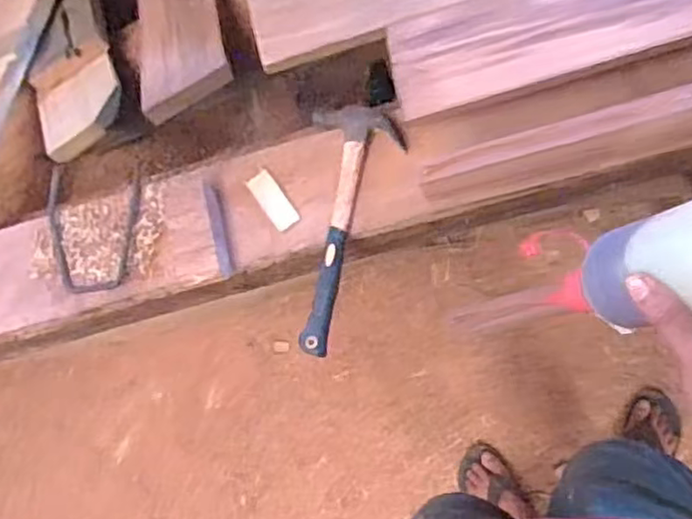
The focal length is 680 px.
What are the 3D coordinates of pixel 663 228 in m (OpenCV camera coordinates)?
(0.191, -0.018, 0.389)

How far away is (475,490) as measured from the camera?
4.531 feet

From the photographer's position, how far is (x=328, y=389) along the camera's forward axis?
1.52 metres

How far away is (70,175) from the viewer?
43.00 inches

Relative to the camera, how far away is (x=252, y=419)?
158.5 cm

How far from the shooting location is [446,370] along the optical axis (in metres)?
1.49

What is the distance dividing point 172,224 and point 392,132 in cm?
26.6

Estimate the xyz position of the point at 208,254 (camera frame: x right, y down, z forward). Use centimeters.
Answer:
(-14.2, -0.2, 75.7)

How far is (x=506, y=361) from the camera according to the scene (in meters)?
1.48

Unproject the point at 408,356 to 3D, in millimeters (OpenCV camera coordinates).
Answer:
(146, 220, 1505)

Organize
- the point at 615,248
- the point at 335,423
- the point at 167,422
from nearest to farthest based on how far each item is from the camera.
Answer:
the point at 615,248
the point at 335,423
the point at 167,422

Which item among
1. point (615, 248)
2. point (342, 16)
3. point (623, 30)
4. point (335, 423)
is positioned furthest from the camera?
point (335, 423)

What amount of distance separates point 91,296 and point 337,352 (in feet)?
2.48

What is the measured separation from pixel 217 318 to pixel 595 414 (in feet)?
2.95

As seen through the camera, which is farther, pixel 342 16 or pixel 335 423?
pixel 335 423

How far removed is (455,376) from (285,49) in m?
0.91

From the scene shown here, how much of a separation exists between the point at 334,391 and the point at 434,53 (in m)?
0.95

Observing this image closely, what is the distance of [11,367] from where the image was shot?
1823 mm

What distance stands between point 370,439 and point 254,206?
2.734 ft

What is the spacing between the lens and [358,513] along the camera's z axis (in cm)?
145.9

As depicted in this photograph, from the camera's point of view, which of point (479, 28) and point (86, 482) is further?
point (86, 482)

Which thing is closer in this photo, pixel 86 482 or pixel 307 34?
pixel 307 34

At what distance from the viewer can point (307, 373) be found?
1.55m
